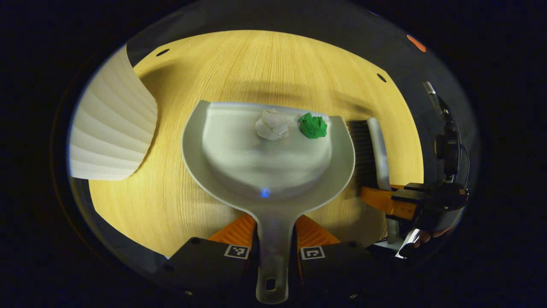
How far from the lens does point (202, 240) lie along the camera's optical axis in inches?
2.68

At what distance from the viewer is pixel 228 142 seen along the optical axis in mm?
166

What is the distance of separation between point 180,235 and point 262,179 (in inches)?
6.41

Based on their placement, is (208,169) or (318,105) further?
(318,105)

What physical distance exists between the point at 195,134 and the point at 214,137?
0.03m

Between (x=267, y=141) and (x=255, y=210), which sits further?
(x=267, y=141)

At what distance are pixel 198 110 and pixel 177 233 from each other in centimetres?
20.5

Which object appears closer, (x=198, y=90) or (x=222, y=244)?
(x=222, y=244)

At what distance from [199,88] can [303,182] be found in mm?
243

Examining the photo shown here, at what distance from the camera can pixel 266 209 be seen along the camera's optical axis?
0.396 feet

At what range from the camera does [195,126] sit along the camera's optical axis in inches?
5.74

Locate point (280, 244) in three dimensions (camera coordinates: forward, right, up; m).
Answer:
(0.090, 0.006, -0.084)

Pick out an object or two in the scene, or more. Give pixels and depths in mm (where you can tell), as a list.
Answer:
- broom (378, 149)
- green wad (313, 125): 173 mm
- white wad (272, 125): 160 mm
- table (179, 201): 144 mm

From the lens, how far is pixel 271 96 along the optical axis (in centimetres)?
20.4

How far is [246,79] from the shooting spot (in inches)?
8.08

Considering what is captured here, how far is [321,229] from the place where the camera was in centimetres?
9.5

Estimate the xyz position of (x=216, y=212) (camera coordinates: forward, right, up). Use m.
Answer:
(0.151, -0.074, -0.085)

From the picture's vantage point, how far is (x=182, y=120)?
0.17 m
